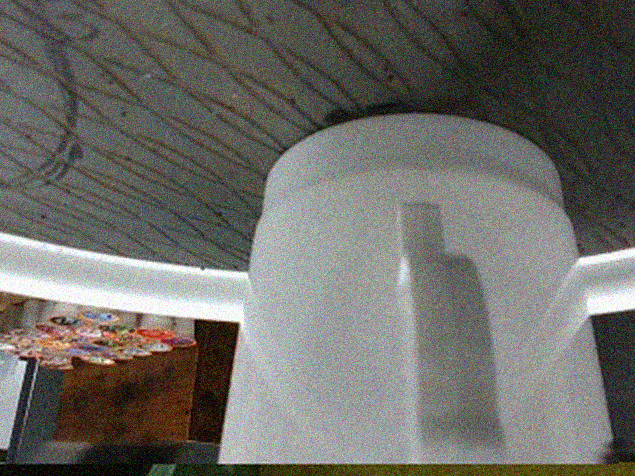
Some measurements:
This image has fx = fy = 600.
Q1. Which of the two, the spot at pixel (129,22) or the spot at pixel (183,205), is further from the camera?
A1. the spot at pixel (183,205)

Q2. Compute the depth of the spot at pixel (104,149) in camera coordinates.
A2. 12.4 cm

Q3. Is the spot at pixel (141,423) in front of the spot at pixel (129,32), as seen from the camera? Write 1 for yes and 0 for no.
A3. 0

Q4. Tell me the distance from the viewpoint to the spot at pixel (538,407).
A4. 9.2 cm

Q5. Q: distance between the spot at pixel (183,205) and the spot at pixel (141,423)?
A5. 79.9 cm

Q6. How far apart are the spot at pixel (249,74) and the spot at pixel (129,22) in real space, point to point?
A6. 2.0 cm

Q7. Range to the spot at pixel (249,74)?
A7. 10.1 cm

